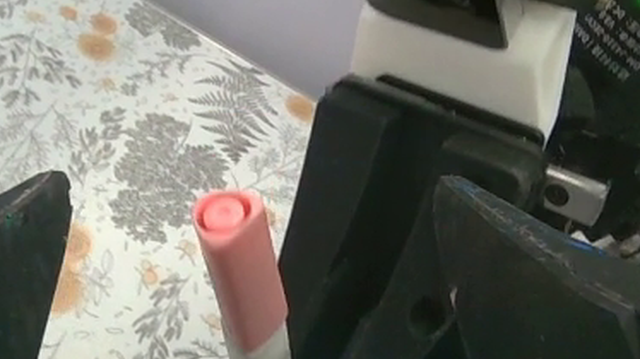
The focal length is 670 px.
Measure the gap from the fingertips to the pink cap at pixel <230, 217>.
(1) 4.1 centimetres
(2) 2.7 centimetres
(1)
